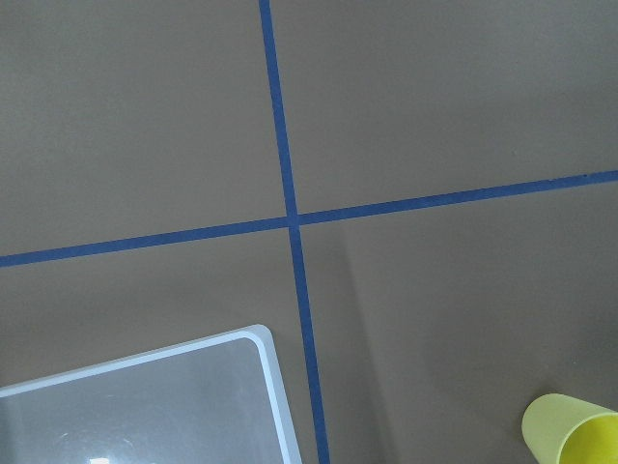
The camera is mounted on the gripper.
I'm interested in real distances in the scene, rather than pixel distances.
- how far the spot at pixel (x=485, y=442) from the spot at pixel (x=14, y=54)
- It's about 22.2 inches.
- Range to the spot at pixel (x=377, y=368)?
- 15.7 inches.
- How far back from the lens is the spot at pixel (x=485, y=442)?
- The spot at pixel (x=485, y=442) sits about 15.4 inches away.
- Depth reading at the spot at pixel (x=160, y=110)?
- Maybe 16.5 inches.
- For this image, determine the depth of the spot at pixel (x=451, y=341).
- About 15.7 inches from the camera.
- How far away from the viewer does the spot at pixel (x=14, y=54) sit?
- Around 16.8 inches.
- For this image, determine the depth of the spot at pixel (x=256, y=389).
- 15.7 inches from the camera.
